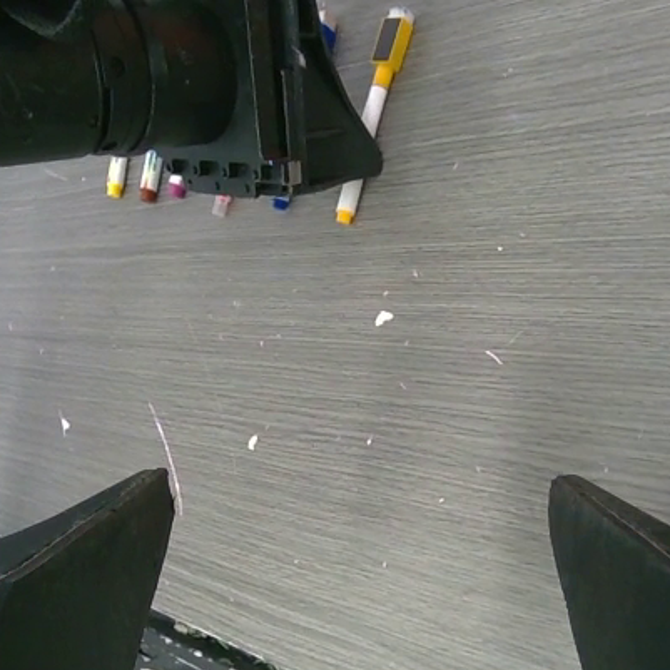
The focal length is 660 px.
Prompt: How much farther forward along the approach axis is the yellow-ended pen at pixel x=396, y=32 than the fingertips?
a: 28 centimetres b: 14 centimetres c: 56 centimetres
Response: a

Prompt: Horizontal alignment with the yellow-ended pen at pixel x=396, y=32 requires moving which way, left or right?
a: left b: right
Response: b

